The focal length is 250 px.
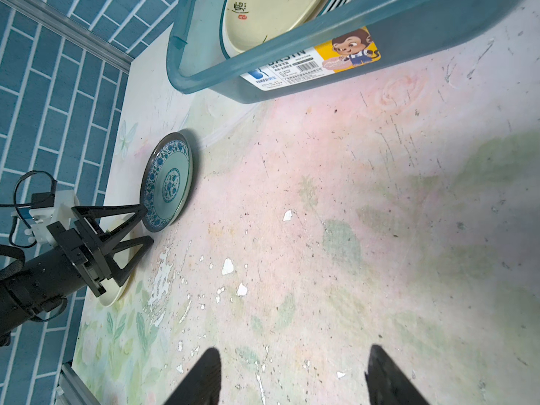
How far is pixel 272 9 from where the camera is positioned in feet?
0.88

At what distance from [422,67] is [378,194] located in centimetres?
10.1

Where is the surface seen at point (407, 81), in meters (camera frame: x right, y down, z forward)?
(0.114, -0.093, 0.204)

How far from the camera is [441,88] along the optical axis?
0.19m

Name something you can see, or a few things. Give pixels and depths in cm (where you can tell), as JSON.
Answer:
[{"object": "pale yellow plate", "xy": [112, 295]}, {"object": "teal floral plate", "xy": [167, 182], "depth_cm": 42.9}, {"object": "plastic bin", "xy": [312, 41], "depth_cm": 16.9}]

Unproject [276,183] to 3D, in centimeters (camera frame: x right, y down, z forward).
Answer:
(0.8, -1.9, 27.6)

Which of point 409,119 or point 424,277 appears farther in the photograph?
point 409,119

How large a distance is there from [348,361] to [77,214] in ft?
1.13

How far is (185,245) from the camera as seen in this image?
36.6 cm

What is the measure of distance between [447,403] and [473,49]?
22.6cm

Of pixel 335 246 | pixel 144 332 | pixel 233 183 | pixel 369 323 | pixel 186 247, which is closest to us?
pixel 369 323

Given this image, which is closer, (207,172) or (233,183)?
(233,183)

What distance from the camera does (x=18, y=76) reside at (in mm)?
583

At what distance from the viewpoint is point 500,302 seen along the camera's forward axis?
0.14 m

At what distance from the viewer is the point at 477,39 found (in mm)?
176

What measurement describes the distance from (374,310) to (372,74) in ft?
0.62

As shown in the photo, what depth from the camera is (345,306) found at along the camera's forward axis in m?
0.20

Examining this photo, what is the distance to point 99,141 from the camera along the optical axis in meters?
0.68
